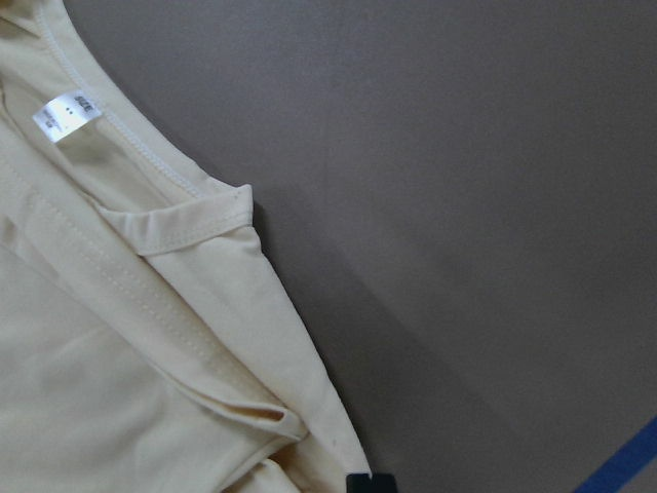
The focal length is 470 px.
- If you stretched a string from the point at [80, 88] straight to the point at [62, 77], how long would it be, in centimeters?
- 1.3 centimeters.
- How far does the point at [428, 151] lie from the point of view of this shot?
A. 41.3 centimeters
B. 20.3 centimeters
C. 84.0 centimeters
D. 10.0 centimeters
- B. 20.3 centimeters
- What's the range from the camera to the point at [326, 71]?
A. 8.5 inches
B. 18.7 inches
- A. 8.5 inches
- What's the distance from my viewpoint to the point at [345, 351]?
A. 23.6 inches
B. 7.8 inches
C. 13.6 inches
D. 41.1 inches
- B. 7.8 inches
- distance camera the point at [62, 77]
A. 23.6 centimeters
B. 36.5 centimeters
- A. 23.6 centimeters
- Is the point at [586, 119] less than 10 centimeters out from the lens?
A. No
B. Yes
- A. No
